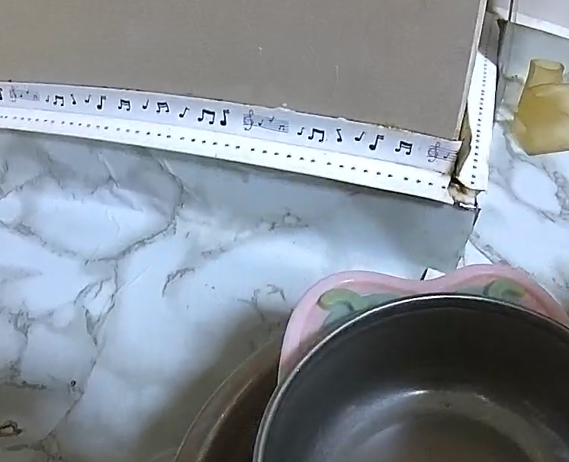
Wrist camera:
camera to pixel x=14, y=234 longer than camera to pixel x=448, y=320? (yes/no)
Yes.
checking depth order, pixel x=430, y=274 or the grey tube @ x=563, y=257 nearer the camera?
Not in this picture.
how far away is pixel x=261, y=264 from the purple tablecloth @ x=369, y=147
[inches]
Not in view.
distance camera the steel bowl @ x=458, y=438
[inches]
About 6.9 inches.
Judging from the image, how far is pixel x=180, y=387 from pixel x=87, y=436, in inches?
About 1.9 inches.
